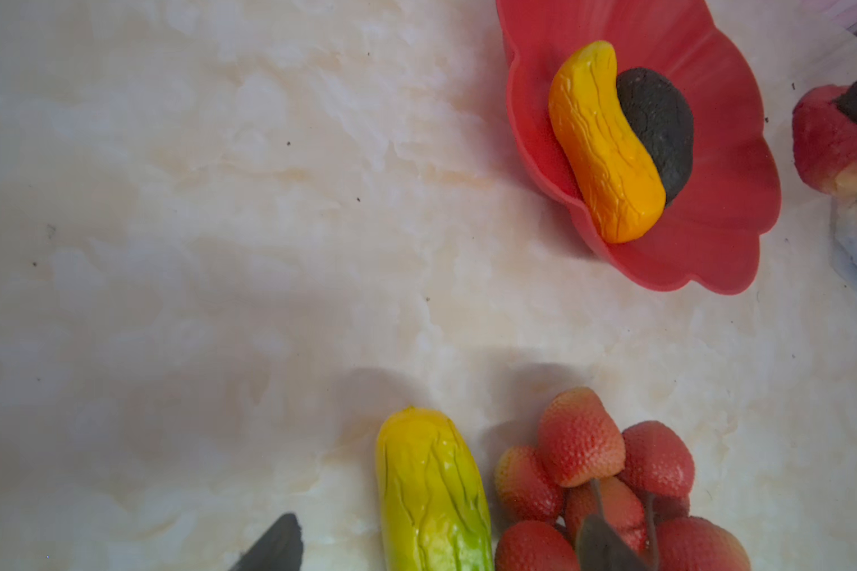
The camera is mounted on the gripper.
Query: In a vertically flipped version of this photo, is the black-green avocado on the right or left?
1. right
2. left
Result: 1
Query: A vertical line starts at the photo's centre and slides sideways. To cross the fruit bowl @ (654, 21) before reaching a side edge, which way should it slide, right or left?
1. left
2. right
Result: 2
